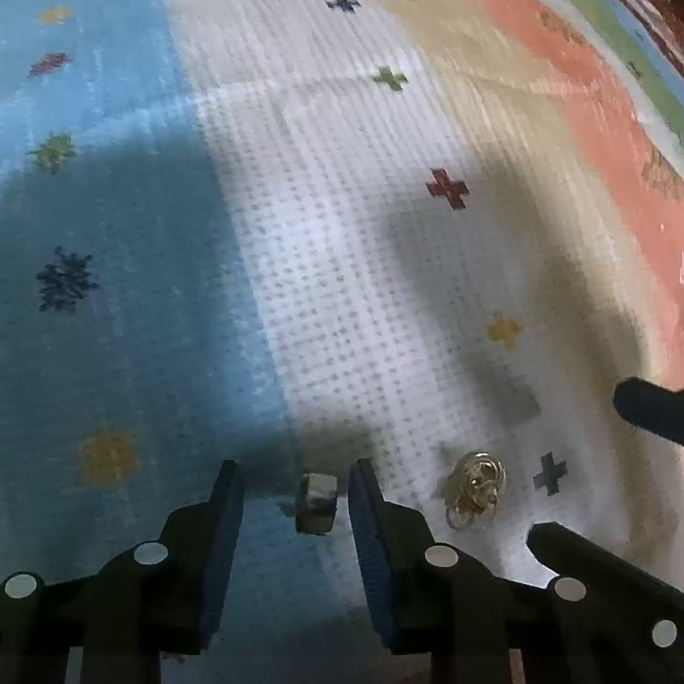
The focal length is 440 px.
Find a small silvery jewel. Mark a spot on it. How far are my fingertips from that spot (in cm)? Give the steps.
Where the fingertips would meet: at (294, 482), depth ≈ 13.1 cm
Small silvery jewel: at (316, 502), depth ≈ 12.1 cm
Ahead = object depth - fingertip depth = 12.1 - 13.1 = -1.0 cm
Right of the fingertips ≈ 0.6 cm
Down from the fingertips ≈ 0.4 cm
Total distance = √(ahead² + right² + down²) = √((-1.0)² + 0.6² + 0.4²) = 1.2 cm
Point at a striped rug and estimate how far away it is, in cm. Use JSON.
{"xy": [217, 219], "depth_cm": 13.5}
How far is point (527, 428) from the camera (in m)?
0.141
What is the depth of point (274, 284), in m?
0.135
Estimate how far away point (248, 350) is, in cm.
13.1
